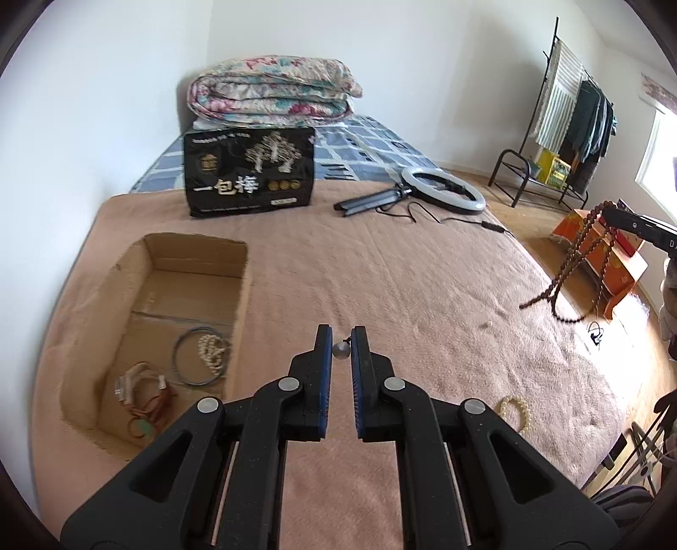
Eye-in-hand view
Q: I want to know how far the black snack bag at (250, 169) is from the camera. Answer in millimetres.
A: ~404 millimeters
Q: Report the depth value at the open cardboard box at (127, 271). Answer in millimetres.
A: ~247 millimeters
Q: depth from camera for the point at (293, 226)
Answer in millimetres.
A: ~434 millimeters
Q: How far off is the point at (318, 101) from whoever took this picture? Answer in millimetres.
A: ~951 millimeters
